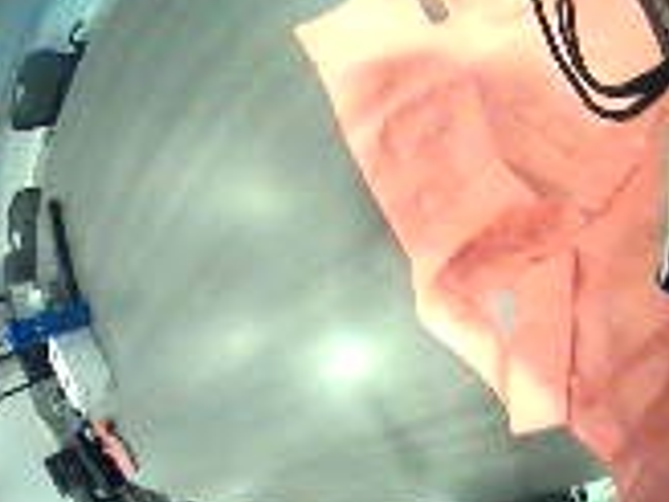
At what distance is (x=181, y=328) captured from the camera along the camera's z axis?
0.45 metres

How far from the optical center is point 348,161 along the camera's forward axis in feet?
1.00

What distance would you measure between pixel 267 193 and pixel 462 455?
35.1 cm

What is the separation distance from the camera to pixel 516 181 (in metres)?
0.21

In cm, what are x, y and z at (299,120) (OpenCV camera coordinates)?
(-3.4, -13.9, 33.1)

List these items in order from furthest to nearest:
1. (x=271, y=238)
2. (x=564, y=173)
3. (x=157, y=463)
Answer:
(x=157, y=463) > (x=271, y=238) > (x=564, y=173)

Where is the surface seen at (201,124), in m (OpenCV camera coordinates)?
(-0.170, -0.181, 0.405)

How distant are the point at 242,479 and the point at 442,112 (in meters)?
0.58

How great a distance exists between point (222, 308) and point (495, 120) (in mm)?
365

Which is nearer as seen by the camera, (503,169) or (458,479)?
(503,169)

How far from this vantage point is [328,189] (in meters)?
0.32

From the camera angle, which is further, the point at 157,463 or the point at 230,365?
the point at 157,463

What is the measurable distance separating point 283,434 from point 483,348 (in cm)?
29.2

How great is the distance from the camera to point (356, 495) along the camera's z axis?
0.30 meters

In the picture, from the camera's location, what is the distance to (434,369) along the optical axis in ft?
0.87

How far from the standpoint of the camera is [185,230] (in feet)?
1.40

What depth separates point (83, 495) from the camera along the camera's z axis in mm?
2105

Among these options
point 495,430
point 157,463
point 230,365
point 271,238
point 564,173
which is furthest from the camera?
point 157,463

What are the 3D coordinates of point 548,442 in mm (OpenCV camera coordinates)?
(205, 157, 207)

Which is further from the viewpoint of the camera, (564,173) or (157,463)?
(157,463)

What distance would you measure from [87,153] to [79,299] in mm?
390

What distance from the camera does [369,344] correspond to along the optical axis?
297 mm

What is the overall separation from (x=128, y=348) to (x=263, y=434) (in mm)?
396
